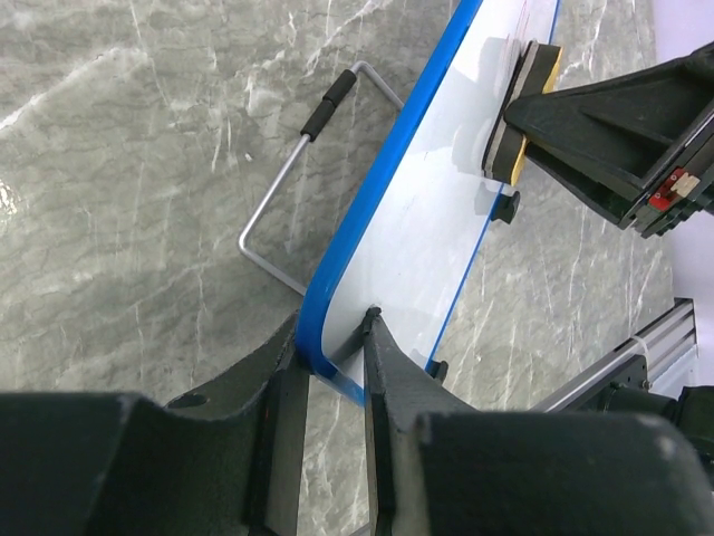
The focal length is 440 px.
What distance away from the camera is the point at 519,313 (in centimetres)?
39.9

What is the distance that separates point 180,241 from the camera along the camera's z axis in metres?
0.227

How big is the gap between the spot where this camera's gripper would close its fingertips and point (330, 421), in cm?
15.7

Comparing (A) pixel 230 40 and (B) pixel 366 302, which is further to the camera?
(A) pixel 230 40

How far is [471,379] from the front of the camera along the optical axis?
1.189 feet

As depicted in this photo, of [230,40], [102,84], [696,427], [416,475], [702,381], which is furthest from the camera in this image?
[702,381]

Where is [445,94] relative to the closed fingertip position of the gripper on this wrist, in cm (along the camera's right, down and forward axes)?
(3.7, -7.8, 0.0)

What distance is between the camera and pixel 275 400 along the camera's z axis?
79 mm

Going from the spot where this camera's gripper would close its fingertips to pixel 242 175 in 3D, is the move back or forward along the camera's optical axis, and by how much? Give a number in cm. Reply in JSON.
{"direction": "forward", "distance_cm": 9.7}

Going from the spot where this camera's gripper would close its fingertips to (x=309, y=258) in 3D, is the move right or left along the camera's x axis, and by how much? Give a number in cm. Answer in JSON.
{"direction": "left", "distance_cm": 2.3}

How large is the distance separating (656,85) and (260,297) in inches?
9.04

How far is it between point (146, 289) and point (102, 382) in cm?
4.8

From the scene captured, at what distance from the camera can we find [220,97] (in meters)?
0.238

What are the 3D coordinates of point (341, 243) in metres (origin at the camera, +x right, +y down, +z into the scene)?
(-0.004, -0.007, 0.118)

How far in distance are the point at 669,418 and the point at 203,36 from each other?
50.7 centimetres

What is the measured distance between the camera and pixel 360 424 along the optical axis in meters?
0.298

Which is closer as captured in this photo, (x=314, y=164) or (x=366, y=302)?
(x=366, y=302)

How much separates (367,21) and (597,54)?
324 mm

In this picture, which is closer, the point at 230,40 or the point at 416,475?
the point at 416,475

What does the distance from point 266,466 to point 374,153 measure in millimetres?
256

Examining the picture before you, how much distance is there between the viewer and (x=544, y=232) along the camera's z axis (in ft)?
1.383

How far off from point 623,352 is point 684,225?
0.758 feet

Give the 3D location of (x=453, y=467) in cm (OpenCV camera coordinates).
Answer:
(0.7, 1.4, 3.2)

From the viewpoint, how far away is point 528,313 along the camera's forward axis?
0.407 meters

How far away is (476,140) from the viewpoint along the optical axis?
0.207m

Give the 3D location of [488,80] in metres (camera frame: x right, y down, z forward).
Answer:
(0.059, -0.084, 0.192)

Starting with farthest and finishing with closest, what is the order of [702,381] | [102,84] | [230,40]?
[702,381] → [230,40] → [102,84]
